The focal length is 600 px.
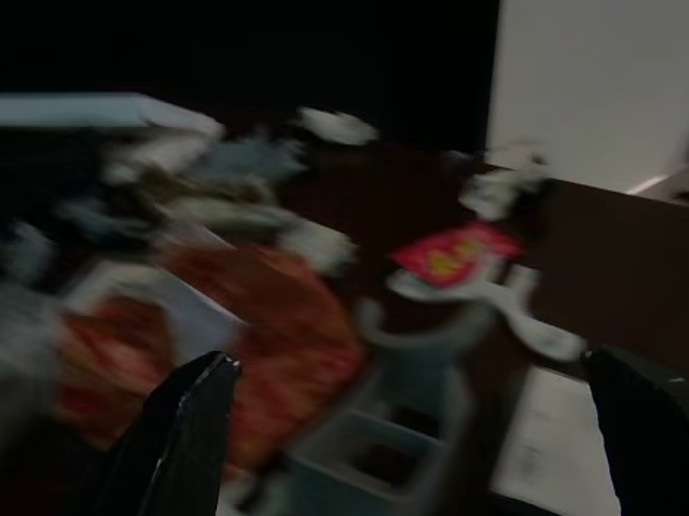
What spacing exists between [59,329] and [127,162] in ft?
0.829

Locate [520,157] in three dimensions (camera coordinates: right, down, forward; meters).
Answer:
(0.129, -0.074, 0.445)

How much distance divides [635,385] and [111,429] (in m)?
0.224

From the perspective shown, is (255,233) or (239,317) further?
(255,233)

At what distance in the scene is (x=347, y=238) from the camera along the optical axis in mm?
402

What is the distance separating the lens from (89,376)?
0.787 feet

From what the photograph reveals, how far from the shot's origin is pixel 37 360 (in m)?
0.283

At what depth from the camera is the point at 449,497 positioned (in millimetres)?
236

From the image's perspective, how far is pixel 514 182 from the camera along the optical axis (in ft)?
1.405

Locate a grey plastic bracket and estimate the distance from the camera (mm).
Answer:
[381, 454], 250 mm

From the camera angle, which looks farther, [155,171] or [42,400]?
[155,171]

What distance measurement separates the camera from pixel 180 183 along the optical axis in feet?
1.395

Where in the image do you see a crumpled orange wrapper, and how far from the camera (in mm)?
(264,338), 246 mm

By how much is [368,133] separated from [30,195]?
270 mm

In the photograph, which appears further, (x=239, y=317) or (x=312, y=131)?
(x=312, y=131)

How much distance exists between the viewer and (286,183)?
0.477 metres

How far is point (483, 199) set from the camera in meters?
0.421

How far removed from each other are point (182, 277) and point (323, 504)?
10.1 centimetres

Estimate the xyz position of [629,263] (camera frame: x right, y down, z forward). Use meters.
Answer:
(0.173, 0.003, 0.362)
